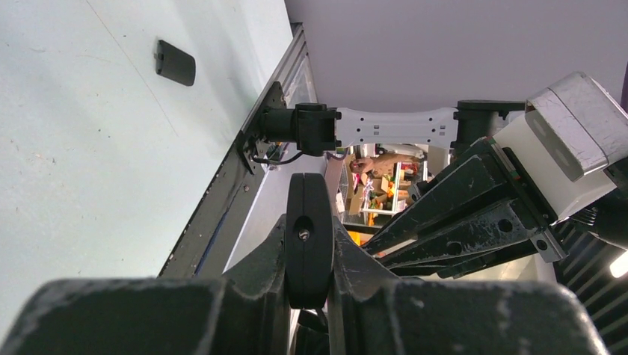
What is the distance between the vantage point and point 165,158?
38.1cm

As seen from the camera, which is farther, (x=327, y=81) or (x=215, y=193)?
(x=327, y=81)

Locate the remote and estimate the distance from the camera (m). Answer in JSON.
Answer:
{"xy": [176, 63], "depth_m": 0.378}

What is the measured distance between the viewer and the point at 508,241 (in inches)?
6.93

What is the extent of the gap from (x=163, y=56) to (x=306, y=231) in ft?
1.16

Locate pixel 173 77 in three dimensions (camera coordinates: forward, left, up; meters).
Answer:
(0.377, 0.166, 0.118)

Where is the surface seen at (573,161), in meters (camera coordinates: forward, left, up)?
(0.141, -0.115, 0.007)

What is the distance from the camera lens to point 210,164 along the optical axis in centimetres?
46.6

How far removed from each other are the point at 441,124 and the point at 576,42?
40.4cm

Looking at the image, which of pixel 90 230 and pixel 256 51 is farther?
pixel 256 51

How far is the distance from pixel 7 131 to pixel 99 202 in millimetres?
94

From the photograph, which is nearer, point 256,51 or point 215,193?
point 215,193

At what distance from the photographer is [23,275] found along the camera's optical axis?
9.69 inches

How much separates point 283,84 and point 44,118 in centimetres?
48.3

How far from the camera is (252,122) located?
0.56m

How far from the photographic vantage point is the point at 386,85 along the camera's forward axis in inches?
32.75

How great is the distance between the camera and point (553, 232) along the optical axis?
0.18m

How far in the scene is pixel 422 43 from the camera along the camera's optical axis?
725mm
